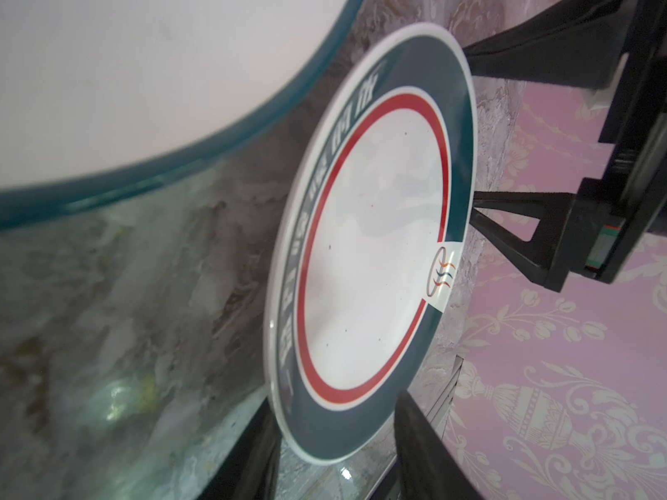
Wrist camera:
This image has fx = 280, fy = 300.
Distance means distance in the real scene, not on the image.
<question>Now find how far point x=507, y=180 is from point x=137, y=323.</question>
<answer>45.4 centimeters</answer>
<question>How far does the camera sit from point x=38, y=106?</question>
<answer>4.0 centimeters</answer>
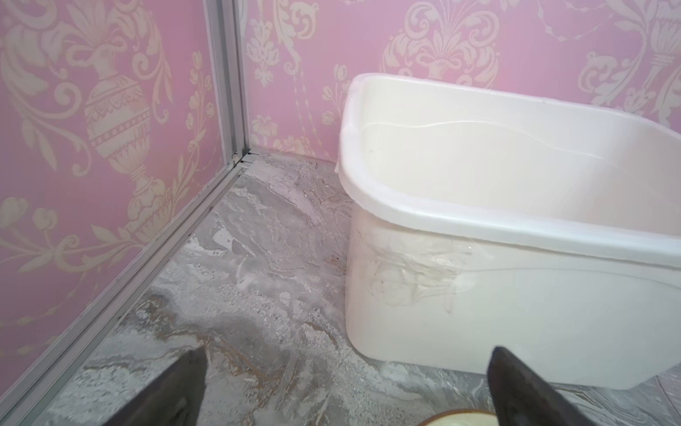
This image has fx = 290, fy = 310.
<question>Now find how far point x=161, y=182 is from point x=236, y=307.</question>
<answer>21.4 centimeters</answer>
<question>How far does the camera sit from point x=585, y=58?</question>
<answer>38.2 centimeters</answer>
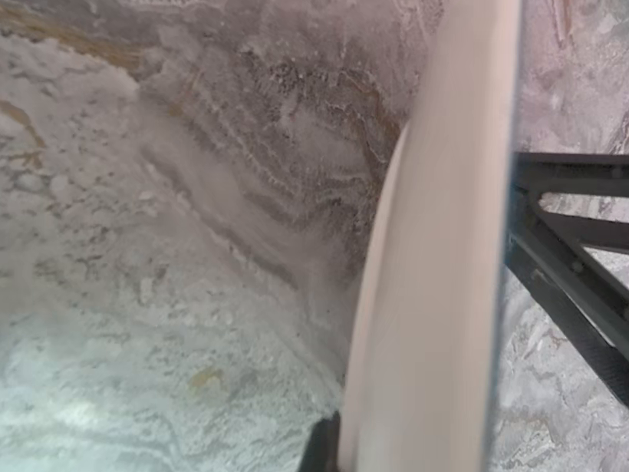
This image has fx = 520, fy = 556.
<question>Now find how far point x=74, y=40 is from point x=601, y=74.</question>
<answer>23.4 centimeters</answer>
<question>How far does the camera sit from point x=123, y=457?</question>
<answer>13.9 centimeters</answer>
